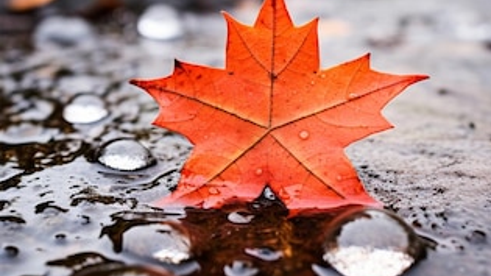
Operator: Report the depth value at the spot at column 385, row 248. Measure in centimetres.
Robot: Looks like 17.1 centimetres.
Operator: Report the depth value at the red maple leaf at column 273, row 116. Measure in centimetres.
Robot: Looks like 19.7 centimetres.
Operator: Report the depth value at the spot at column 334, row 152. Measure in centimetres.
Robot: Looks like 19.4 centimetres.
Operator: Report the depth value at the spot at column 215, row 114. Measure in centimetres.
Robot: Looks like 19.7 centimetres.
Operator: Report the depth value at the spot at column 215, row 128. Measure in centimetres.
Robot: Looks like 19.7 centimetres.
